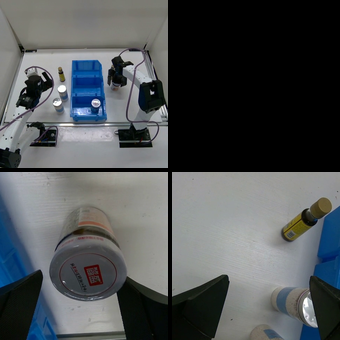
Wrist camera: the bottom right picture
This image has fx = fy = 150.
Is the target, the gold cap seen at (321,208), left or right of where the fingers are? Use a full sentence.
For alignment with the gold cap seen at (321,208), the direction of travel is right.
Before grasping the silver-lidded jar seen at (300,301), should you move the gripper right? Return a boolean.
true
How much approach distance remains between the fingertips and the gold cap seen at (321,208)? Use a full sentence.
Counting only the direction the gripper points, the gold cap seen at (321,208) is ahead of the jaw tips by 142 mm.
